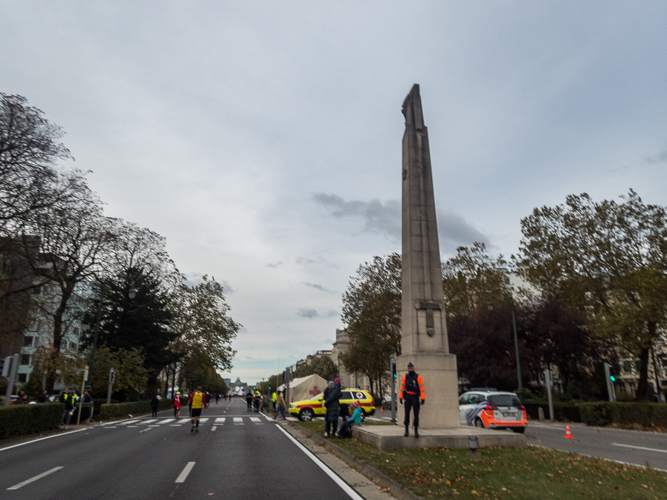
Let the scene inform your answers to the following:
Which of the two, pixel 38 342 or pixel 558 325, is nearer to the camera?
pixel 558 325

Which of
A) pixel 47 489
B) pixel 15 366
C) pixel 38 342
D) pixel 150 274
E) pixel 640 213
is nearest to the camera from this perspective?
pixel 47 489

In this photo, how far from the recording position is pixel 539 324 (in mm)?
39000

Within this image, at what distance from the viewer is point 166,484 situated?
8539 millimetres

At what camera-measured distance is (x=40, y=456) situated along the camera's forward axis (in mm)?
12148

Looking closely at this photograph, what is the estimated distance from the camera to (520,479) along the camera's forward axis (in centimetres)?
802

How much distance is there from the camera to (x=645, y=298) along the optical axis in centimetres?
2880

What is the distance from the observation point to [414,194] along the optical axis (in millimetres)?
16859

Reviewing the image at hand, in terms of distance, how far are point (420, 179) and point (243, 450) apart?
33.3 ft

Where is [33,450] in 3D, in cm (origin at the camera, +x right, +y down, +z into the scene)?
(-801, 537, 1338)

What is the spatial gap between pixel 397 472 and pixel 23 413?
15.1 m

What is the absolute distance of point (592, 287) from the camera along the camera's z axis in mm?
35219

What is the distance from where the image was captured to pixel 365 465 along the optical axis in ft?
32.4

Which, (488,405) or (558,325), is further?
(558,325)

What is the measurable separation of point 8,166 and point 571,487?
76.4 feet

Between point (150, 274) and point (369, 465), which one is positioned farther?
point (150, 274)

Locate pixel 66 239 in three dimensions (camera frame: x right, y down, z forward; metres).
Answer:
(-15.72, -0.61, 29.50)

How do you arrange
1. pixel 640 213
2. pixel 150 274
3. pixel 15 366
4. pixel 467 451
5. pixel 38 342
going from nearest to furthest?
pixel 467 451
pixel 15 366
pixel 640 213
pixel 150 274
pixel 38 342

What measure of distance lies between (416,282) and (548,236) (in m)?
25.2

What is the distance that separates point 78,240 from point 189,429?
51.9 ft

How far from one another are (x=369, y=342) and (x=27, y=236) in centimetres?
3113

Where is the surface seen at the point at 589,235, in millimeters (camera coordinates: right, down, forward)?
(18067, -1055, 35281)

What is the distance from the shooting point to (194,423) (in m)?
19.1
